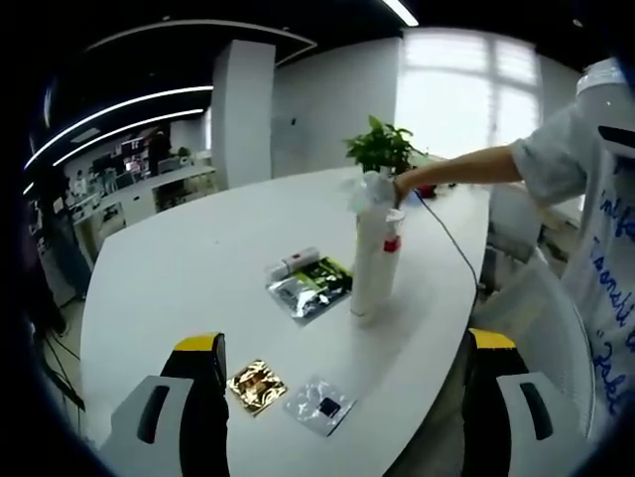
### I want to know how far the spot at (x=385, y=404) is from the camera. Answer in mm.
195 millimeters.

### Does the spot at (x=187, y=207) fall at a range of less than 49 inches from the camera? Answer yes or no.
Yes.

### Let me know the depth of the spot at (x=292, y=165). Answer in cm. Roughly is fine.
312 centimeters.

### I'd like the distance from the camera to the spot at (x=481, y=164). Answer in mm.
280 millimeters.

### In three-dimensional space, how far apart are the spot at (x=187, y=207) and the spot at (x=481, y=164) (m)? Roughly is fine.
1.06 meters.

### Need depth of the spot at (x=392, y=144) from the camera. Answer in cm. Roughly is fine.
93 centimeters.

